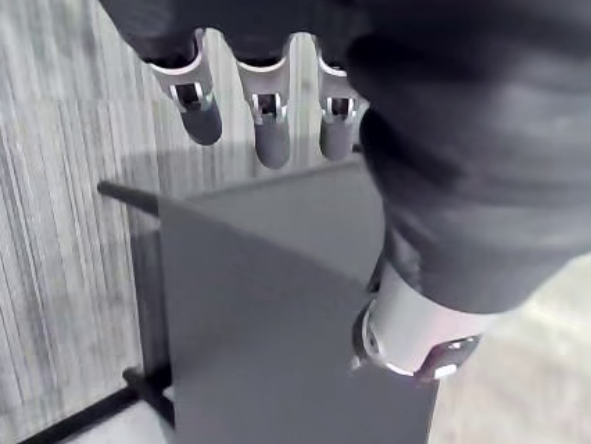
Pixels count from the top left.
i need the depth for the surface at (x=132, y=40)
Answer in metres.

0.099 m.

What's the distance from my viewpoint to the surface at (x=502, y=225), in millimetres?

67 mm.

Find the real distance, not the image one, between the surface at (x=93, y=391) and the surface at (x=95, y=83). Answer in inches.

23.7 in.

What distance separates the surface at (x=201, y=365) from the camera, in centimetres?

62.0 cm.

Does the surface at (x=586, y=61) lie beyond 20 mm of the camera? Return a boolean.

True

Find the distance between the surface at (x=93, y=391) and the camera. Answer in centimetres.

88.9 cm.

